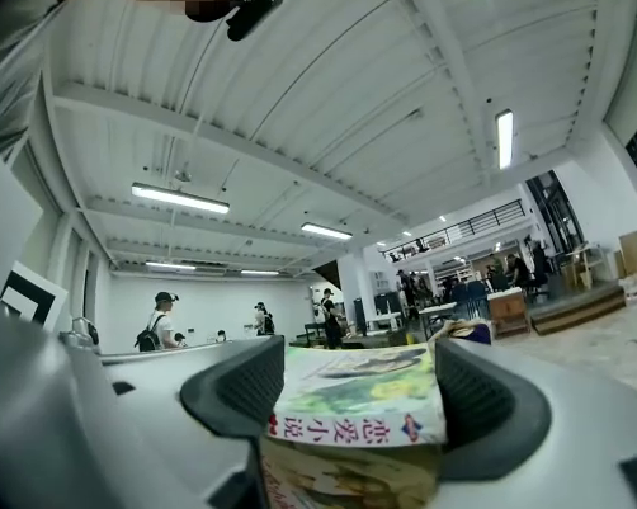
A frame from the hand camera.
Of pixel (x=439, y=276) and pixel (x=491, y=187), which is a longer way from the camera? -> pixel (x=439, y=276)
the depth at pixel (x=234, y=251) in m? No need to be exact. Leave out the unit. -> 4.6
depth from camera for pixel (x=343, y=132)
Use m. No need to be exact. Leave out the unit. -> 1.7
